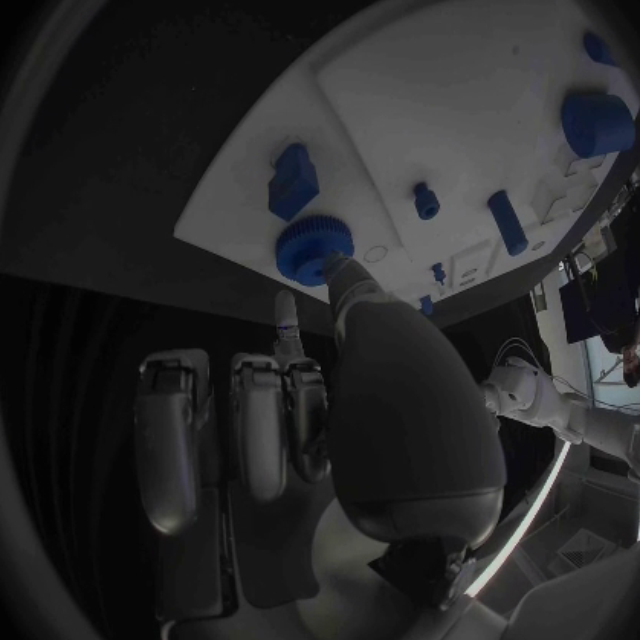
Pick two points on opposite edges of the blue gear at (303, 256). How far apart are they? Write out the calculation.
Real span ≈ 5.4 cm
Opposite edges: (284, 276), (339, 221)
Span in the image = √((339 − 284)² + (276 − 221)²) = 78 px
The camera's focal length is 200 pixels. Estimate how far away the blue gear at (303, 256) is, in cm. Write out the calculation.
Distance = focal length × real span ÷ span in the image = 200 × 5.4 ÷ 78 = 13.8 cm
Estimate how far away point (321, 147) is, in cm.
8.8
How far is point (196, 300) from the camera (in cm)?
18.4
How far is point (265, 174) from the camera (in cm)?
9.4
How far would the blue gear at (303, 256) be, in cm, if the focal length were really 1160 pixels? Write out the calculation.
Distance = focal length × real span ÷ span in the image = 1160 × 5.4 ÷ 78 = 80.3 cm
